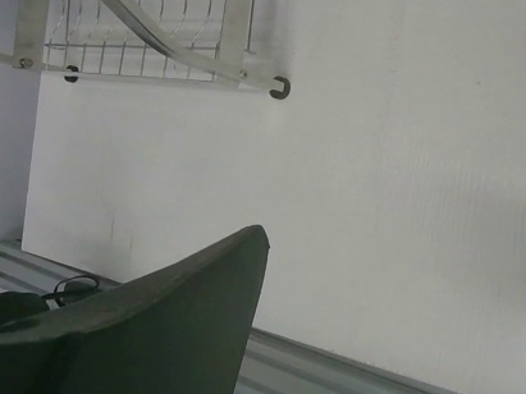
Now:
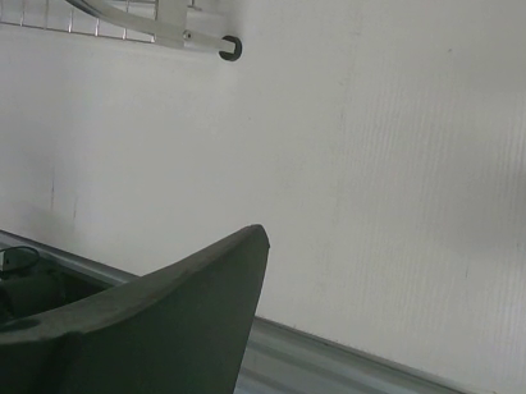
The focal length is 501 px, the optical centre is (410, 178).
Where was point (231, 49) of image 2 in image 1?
[280, 87]
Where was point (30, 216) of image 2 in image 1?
[91, 249]
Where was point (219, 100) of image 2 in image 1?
[268, 136]
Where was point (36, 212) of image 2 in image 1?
[97, 245]
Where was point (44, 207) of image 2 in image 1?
[104, 240]
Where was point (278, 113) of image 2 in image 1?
[321, 145]
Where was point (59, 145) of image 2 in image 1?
[122, 182]
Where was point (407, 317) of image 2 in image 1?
[442, 338]
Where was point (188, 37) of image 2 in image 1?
[244, 76]
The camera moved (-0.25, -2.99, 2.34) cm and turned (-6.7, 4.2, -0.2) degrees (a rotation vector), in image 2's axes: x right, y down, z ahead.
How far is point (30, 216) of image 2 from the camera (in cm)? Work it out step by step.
Same point in image 1: (91, 249)
Lens distortion: too large to triangulate
Estimated depth ≈ 60.8 cm
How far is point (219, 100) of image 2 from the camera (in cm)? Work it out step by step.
Same point in image 1: (268, 136)
Lens distortion: small
Without the rotation = (268, 136) rotated by (6.7, -4.2, 0.2) degrees = (225, 74)
Disparity in y = 74 − 100 = -26 px
Pixels from centre = 74 − 178 = -104 px
Depth = (focal length × move down − pixels from centre × move ahead) / disparity = (501 × (-2.99) − (-104) × 2.34) / (-26) = (-1497.99 − (-243.36)) / (-26) = -1254.63 / (-26) = 48.3 cm
